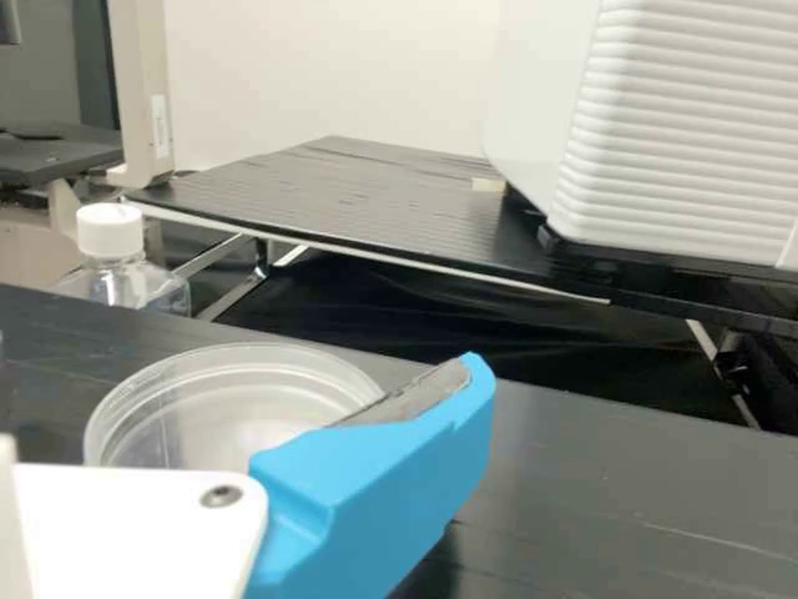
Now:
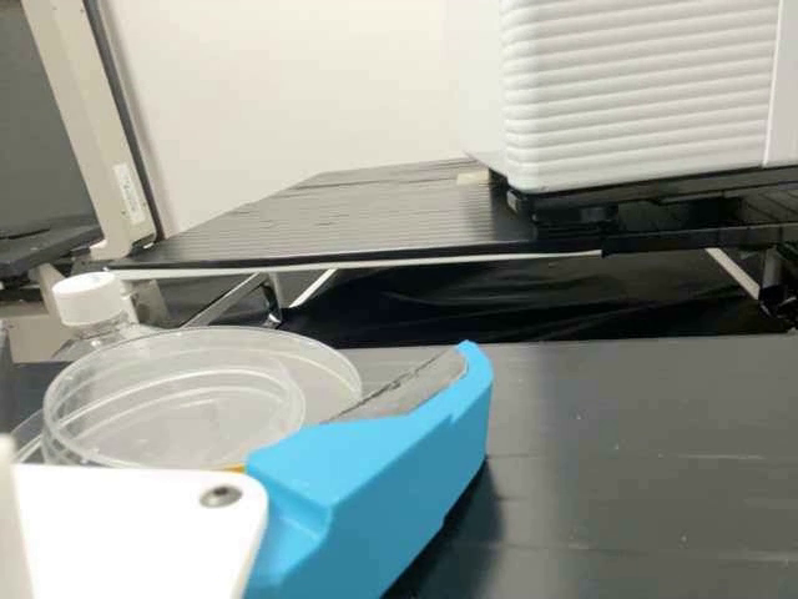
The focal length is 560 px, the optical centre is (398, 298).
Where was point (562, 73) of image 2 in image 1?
[629, 142]
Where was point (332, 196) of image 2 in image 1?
[346, 169]
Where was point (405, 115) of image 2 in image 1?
[424, 98]
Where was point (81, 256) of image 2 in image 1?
[96, 177]
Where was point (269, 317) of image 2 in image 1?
[256, 271]
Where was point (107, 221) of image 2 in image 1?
[131, 148]
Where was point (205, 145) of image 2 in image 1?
[214, 74]
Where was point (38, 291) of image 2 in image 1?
[42, 201]
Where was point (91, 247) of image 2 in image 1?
[108, 170]
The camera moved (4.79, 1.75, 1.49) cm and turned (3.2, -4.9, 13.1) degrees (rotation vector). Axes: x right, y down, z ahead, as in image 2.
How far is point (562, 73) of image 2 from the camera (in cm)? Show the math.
Same point in image 1: (629, 142)
Lens distortion: small
With the camera's turn undone = (629, 142) rotated by (-3.2, 4.9, -13.1) degrees = (643, 115)
Parallax in x = 643 − 562 = 81 px
Pixels from centre = 643 − 398 = 245 px
Depth = (focal length × move right − pixels from centre × move ahead) ÷ parallax = (560 × 4.79 − 245 × 1.49) ÷ 81 = (2682.4 − 365.05) ÷ 81 = 2317.35 ÷ 81 = 28.6 cm
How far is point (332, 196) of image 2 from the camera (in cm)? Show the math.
Same point in image 1: (346, 169)
Lens distortion: small
With the camera's turn undone = (346, 169) rotated by (-3.2, 4.9, -13.1) degrees = (370, 211)
Parallax in x = 370 − 332 = 38 px
Pixels from centre = 370 − 398 = -28 px
Depth = (focal length × move right − pixels from centre × move ahead) ÷ parallax = (560 × 4.79 − (-28) × 1.49) ÷ 38 = (2682.4 − (-41.72)) ÷ 38 = 2724.12 ÷ 38 = 71.7 cm
